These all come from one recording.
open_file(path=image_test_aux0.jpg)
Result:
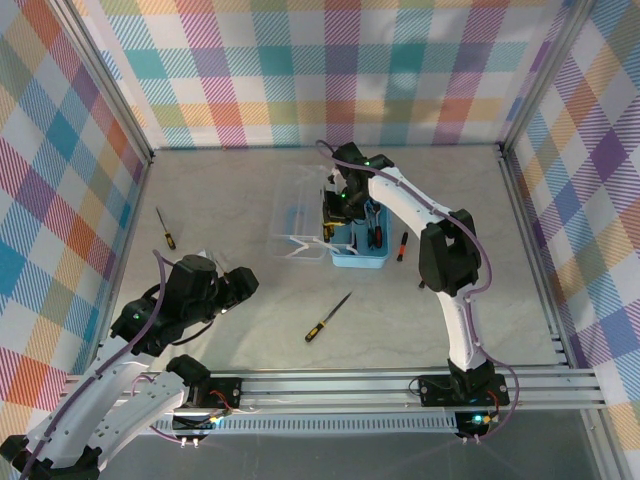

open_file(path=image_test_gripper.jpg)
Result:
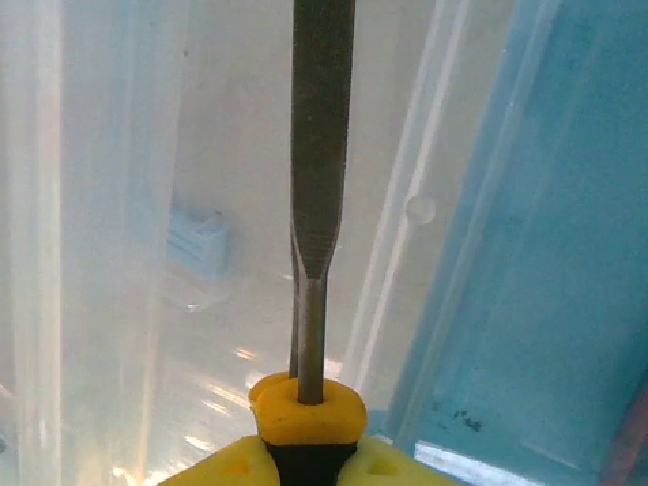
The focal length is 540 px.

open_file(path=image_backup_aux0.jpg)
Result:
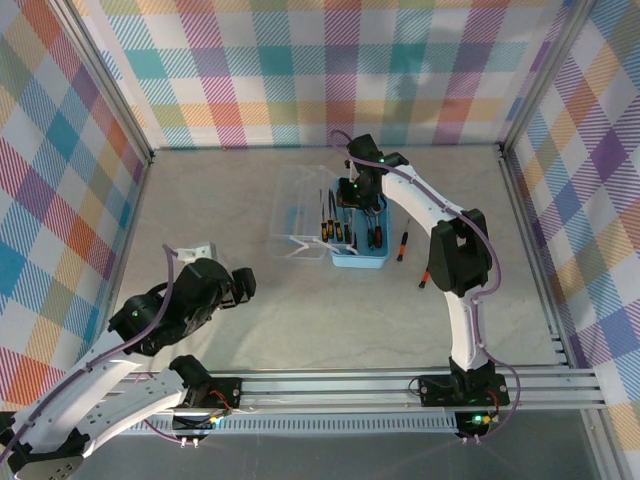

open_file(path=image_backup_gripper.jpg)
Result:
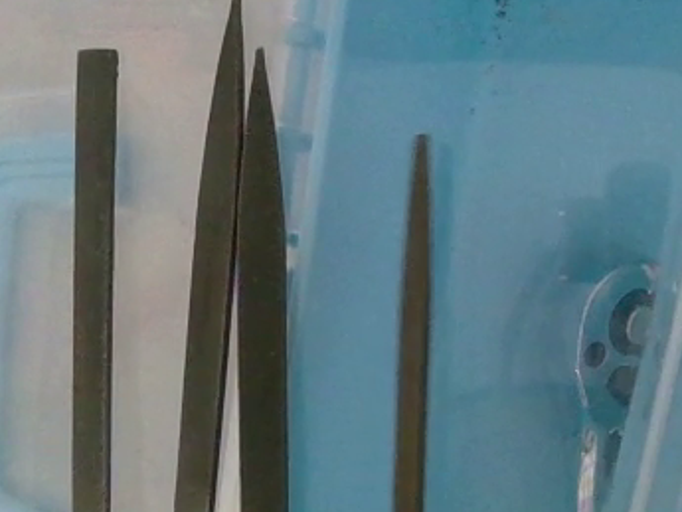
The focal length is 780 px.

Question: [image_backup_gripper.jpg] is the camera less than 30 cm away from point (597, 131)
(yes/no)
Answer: Yes

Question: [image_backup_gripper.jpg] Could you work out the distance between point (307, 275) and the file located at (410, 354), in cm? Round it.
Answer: 3

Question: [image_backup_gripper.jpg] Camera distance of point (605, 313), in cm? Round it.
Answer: 17

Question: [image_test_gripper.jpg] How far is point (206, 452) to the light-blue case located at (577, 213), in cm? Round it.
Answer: 18

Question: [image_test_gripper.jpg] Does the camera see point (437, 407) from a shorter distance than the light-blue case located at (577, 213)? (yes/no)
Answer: No

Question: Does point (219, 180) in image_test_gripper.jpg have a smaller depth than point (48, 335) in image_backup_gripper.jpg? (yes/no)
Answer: Yes

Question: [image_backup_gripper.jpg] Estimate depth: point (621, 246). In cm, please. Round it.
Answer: 17

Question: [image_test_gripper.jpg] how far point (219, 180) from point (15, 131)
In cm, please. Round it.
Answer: 11

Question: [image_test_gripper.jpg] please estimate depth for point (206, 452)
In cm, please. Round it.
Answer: 23

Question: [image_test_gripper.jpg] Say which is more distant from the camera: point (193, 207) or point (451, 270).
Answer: point (193, 207)

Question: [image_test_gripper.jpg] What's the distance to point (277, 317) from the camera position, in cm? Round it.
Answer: 20

